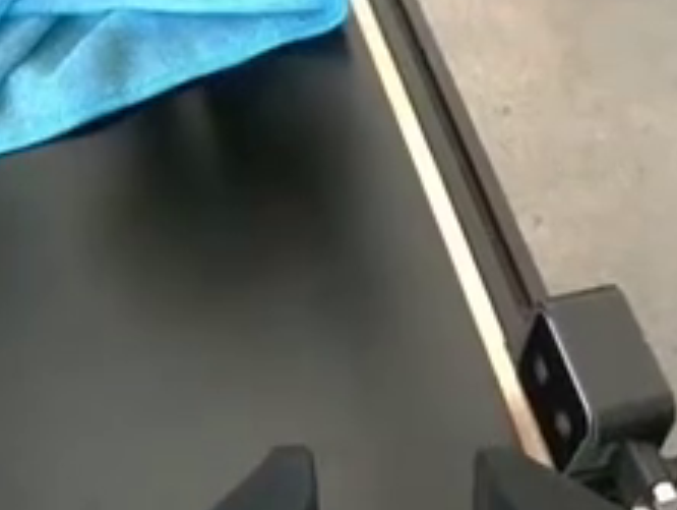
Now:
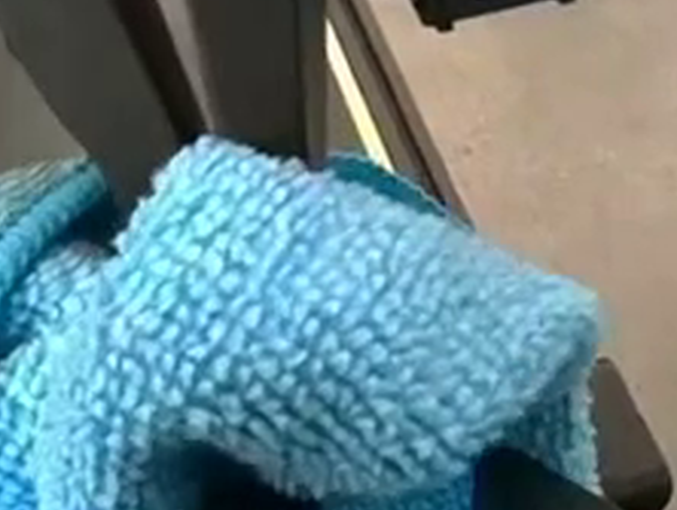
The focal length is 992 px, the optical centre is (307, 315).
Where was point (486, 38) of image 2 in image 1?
out of view
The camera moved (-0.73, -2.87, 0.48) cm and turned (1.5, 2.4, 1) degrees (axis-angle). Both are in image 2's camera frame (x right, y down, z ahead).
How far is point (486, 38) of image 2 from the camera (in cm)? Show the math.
Match in image 1: out of view, so can't triangulate
Estimated depth ≈ 158.0 cm
